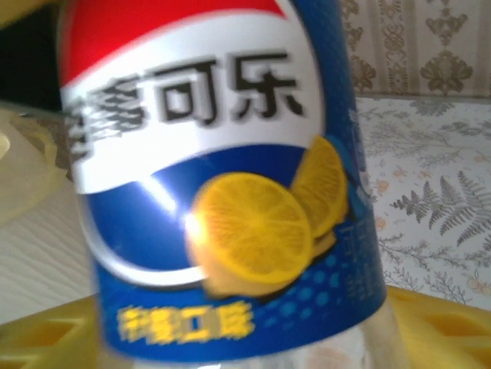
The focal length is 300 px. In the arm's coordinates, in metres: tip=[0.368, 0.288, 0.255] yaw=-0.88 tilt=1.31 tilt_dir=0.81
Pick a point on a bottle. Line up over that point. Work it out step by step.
Bottle: pixel (219, 171)
Where the gripper would land: (251, 298)
Offset right in the picture: about 0.017 m, ignoring height (the point only appears left of the landing spot because of the viewpoint)
Offset up in the picture: about -0.003 m
Picture right, in the arm's axes = (cos(yaw), sin(yaw)) = (cos(-0.88), sin(-0.88)) = (0.637, -0.771)
Picture up, in the arm's axes = (-sin(yaw), cos(yaw)) = (0.771, 0.637)
Move = offset right * picture right + offset up * picture up = 0.017 * (0.637, -0.771) + (-0.003) * (0.771, 0.637) = (0.009, -0.015) m
New position = tip + move = (0.368, 0.288) + (0.009, -0.015) = (0.377, 0.273) m
Distance to move = sqrt(0.009^2 + (-0.015)^2) = 0.017 m
Already lined up (within 0.02 m)? 0.017 < 0.02, so yes
